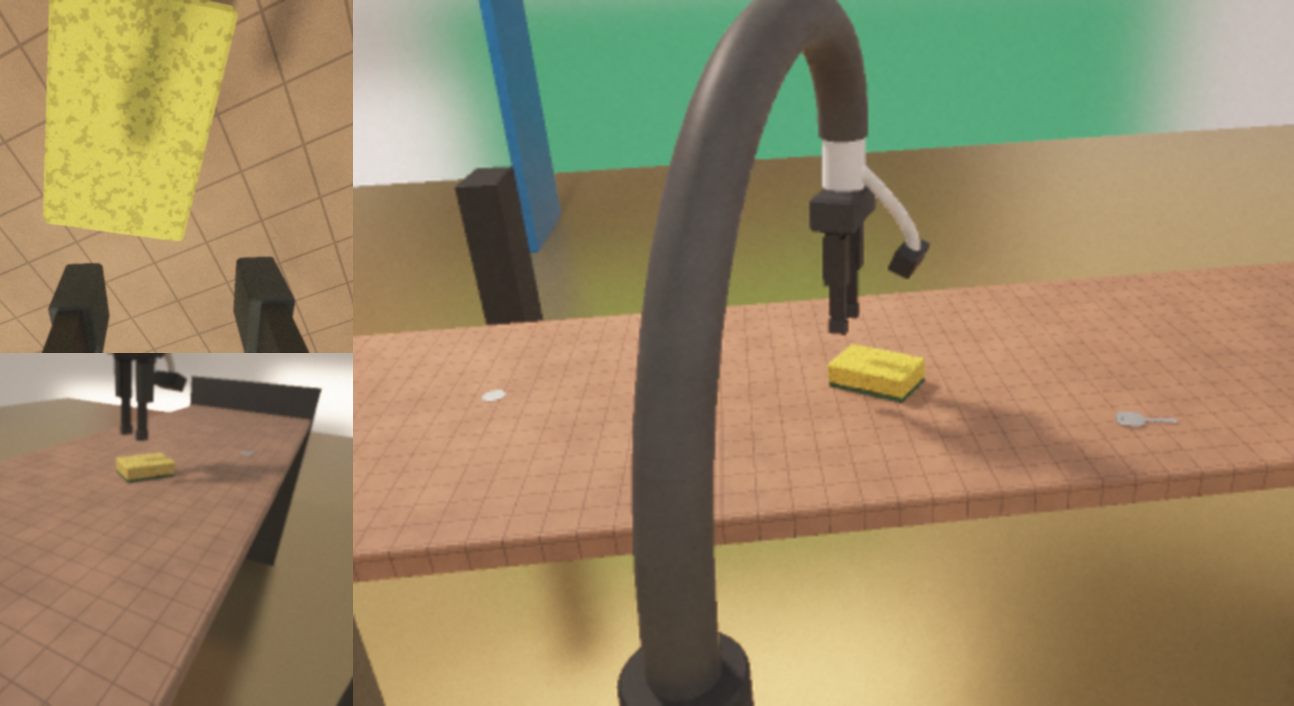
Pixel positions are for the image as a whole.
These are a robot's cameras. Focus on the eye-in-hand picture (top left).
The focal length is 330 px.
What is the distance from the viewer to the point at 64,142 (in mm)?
123

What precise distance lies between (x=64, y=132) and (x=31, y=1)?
0.06 metres

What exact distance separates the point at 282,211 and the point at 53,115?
0.12 m

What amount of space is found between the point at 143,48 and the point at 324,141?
10.0 centimetres

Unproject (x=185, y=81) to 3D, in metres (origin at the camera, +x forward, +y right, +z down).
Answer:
(0.116, 0.003, -0.034)

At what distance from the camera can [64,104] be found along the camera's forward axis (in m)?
0.12

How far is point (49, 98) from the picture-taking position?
0.12m

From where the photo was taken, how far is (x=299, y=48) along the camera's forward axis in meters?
0.14

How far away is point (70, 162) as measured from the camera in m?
0.13

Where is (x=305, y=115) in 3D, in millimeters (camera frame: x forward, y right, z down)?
(155, 60, -28)

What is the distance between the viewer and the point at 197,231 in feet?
0.59

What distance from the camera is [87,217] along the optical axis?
0.449ft

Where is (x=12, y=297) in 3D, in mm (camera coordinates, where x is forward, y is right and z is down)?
(191, -99, 73)

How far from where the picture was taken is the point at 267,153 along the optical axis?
6.35 inches

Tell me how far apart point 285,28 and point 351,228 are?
112mm

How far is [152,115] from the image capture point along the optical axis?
12.0cm

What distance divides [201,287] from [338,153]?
4.14 inches
